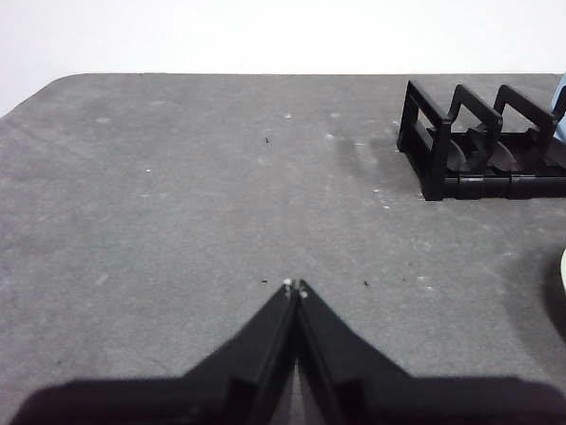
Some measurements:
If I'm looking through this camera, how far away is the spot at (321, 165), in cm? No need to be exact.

46 cm

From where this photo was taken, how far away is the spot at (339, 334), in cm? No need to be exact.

9 cm

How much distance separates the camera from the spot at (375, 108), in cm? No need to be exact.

61 cm

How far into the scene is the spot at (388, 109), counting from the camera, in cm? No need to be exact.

61 cm

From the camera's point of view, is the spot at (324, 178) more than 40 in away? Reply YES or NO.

NO

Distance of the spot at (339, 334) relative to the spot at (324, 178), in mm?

350 mm

